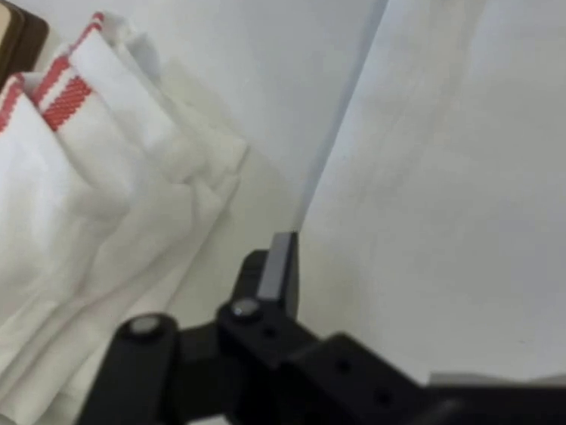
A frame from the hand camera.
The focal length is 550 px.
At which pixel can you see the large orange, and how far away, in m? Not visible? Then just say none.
none
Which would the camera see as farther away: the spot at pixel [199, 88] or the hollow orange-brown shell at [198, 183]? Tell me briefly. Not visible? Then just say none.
none
